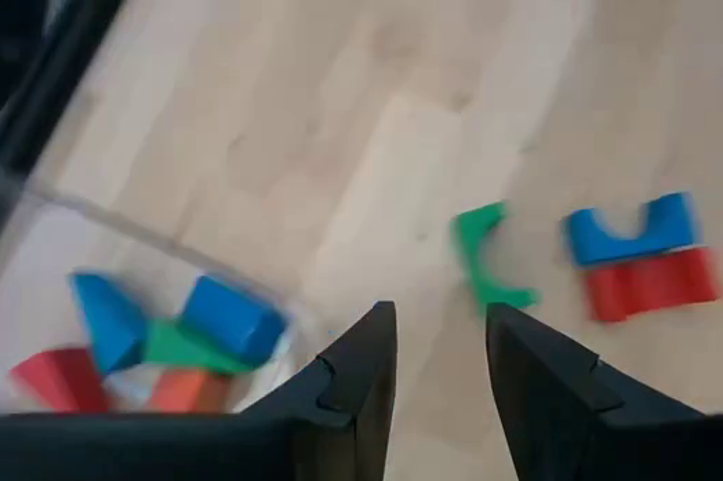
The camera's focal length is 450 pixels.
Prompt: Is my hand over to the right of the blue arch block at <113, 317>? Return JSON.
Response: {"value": true}

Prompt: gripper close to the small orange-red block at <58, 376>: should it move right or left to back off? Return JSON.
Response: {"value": "right"}

